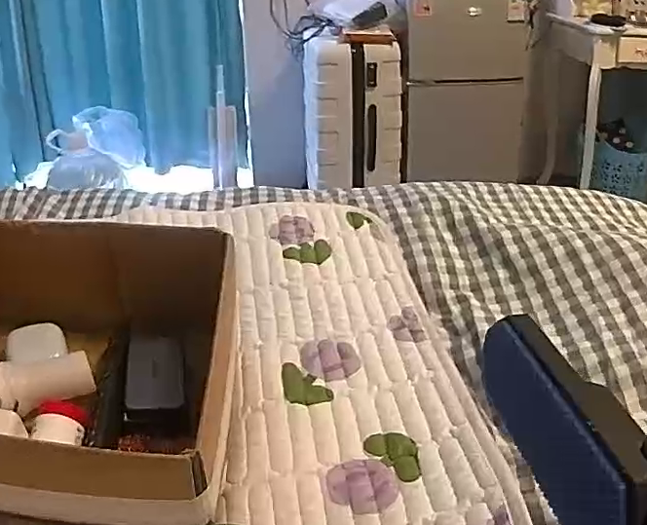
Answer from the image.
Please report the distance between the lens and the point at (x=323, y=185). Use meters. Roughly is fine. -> 1.91 meters.
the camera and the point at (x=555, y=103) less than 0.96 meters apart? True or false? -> false
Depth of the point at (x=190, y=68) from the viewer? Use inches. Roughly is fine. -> Close to 85 inches.
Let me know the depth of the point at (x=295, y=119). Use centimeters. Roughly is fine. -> About 223 centimeters.
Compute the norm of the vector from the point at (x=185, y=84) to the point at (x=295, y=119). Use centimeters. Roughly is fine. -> ~45 centimeters
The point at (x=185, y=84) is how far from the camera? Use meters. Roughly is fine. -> Estimated at 2.19 meters.
